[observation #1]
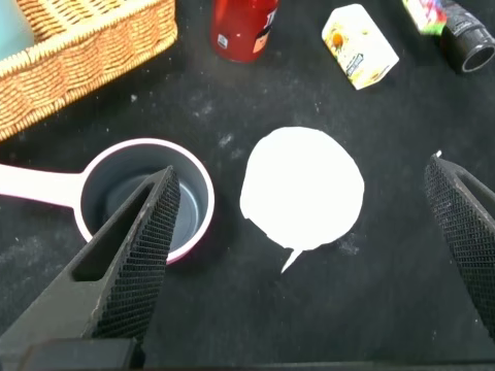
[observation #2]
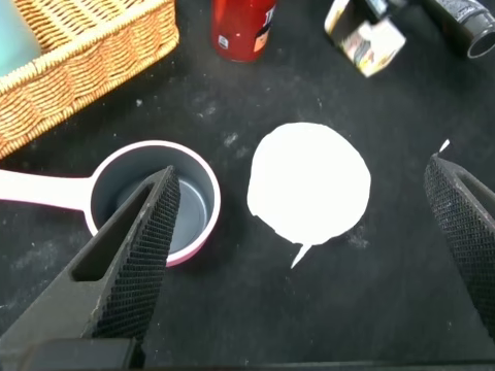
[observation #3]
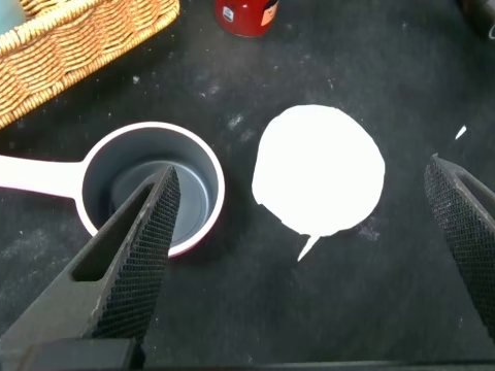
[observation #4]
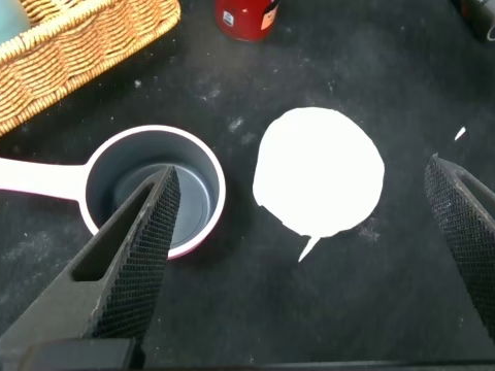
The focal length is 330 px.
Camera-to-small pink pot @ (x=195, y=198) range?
About 264 millimetres.
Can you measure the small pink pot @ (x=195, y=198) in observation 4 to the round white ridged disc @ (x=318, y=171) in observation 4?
About 100 millimetres.
